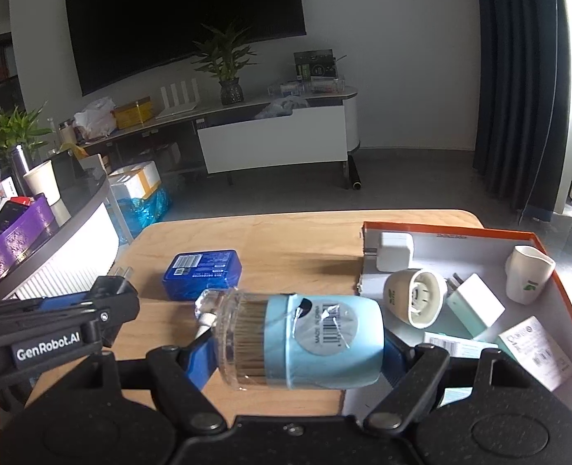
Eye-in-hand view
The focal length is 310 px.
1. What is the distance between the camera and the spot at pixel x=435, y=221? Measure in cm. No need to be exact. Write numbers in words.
forty-two centimetres
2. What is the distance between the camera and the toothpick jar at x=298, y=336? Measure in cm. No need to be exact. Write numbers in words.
ten centimetres
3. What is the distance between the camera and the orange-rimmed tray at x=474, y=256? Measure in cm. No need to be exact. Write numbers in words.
thirty-two centimetres
